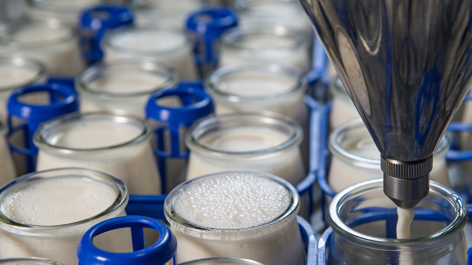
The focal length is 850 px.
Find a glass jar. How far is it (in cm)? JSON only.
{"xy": [100, 148], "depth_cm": 45.5}
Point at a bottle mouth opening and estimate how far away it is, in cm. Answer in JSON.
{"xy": [54, 175], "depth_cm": 43.1}
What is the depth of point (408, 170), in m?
0.349
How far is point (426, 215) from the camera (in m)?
0.408
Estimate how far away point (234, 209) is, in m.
0.395
